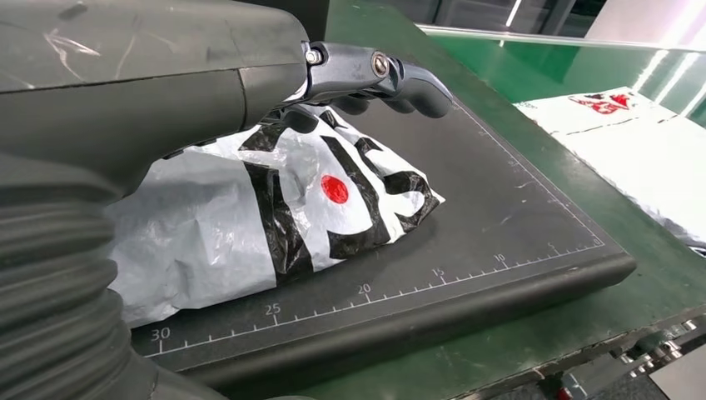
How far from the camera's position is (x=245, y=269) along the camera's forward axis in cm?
16.7

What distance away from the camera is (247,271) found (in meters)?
0.168
